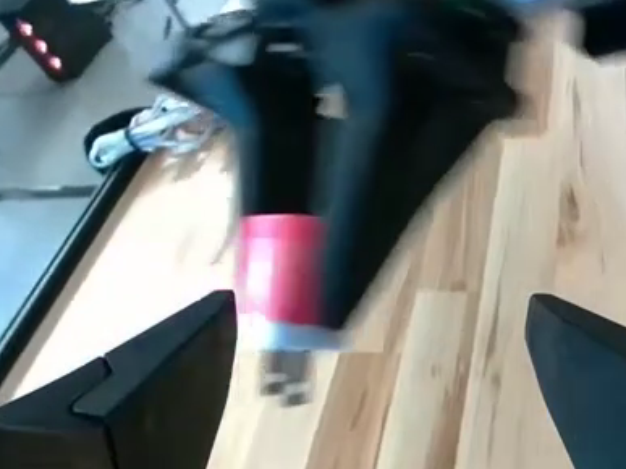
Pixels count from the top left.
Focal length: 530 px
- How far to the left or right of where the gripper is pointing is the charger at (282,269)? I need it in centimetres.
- 2.3 centimetres left, more or less.
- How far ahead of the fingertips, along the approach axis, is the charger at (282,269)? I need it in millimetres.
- I'd say 20 millimetres.
